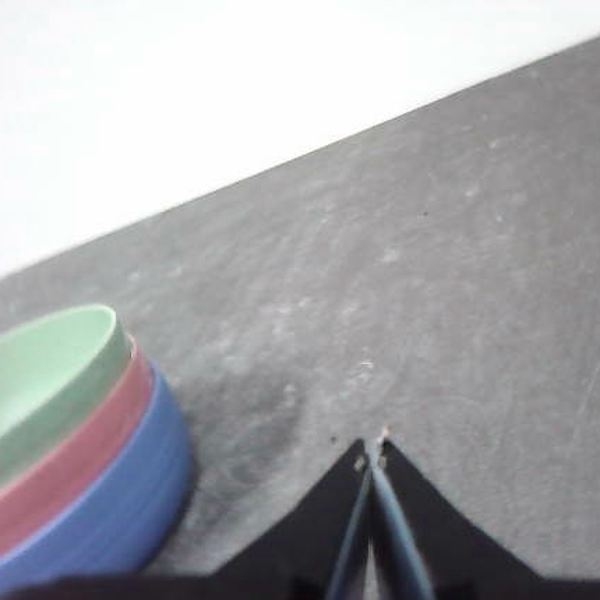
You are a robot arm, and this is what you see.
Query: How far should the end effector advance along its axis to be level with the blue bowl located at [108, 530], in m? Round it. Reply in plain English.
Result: Ignoring sideways offset, the blue bowl located at [108, 530] is ahead of the fingertips along the approach axis by 0.11 meters.
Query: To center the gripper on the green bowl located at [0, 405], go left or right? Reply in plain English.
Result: To line up with the green bowl located at [0, 405], the gripper must shift left.
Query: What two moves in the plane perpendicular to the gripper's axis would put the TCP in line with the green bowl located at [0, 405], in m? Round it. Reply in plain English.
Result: To line the gripper up with the green bowl located at [0, 405] in its own frame, it should move 0.21 meters to the left and 0.10 meters down.
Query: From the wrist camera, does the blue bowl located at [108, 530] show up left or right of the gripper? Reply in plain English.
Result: Relative to my fingers, the blue bowl located at [108, 530] is on my left.
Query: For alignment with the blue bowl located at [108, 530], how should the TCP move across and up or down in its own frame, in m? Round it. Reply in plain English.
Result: In the gripper's frame, pointing the fingers straight at the blue bowl located at [108, 530] calls for a shift of 0.12 meters to the left and 0.11 meters down.
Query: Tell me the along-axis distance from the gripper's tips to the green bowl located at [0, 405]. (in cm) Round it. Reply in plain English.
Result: Moving straight along its axis, the tool tip reaches the level of the green bowl located at [0, 405] after 21 centimeters.
